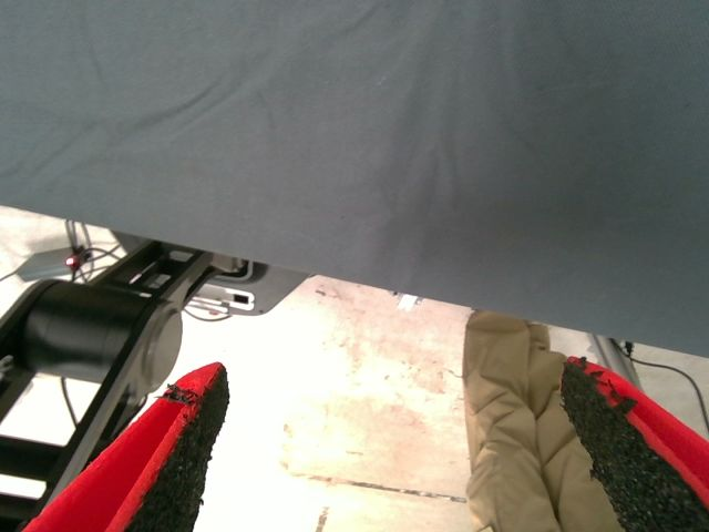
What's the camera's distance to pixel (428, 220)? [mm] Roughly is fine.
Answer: around 223 mm
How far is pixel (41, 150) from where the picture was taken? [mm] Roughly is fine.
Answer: around 216 mm
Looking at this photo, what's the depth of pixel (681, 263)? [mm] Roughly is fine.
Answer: around 226 mm
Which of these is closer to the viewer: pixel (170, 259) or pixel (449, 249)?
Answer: pixel (449, 249)
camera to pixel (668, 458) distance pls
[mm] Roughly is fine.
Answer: around 66 mm
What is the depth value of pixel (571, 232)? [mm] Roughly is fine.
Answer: around 220 mm
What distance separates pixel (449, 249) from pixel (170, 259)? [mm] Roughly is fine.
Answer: around 693 mm
